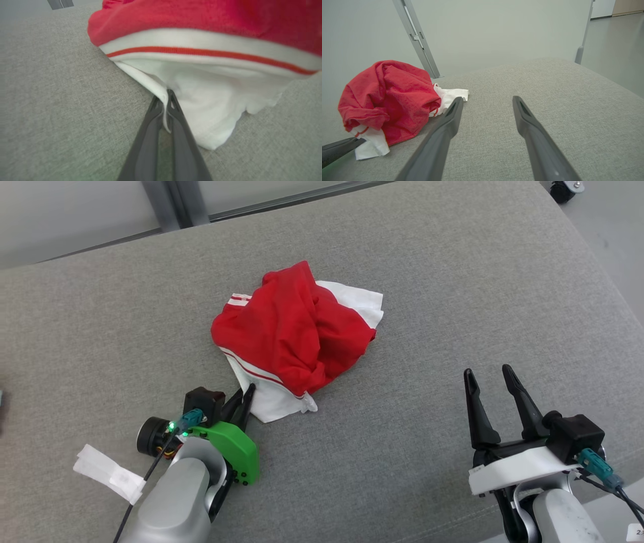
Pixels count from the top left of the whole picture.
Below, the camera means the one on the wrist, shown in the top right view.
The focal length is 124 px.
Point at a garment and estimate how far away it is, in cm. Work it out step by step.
Location: (390, 98)
Edge pixels: (373, 64), (418, 133)
Size in pixels = sqrt((418 - 373)**2 + (133 - 64)**2) = 82 px
Real size ~ 13.8 cm
Depth = focal length * real size / size in pixels = 124 * 13.8 / 82 = 20.9 cm
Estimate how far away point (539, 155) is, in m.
0.062
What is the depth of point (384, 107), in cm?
19.1
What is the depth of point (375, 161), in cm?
19.8
